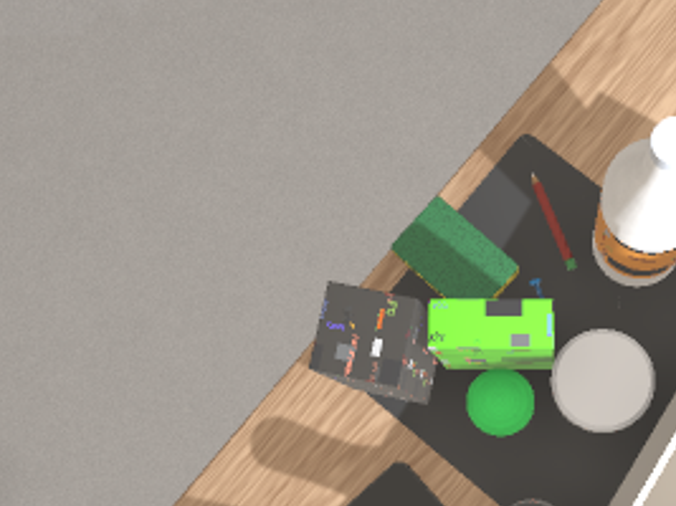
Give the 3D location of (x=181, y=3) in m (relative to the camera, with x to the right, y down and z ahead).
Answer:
(-0.273, -0.440, 2.006)

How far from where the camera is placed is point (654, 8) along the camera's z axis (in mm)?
981

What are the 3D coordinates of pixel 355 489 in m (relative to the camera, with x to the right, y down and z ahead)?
(0.016, 0.204, 0.946)

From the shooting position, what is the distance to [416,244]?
95.0cm

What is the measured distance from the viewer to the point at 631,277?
894mm

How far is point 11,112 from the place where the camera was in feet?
6.642

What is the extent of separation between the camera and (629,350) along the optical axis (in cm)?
89.1

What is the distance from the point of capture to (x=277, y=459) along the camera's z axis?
96.4 cm

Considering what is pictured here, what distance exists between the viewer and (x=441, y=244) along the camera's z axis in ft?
3.105

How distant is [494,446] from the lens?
930mm

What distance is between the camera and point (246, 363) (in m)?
1.854
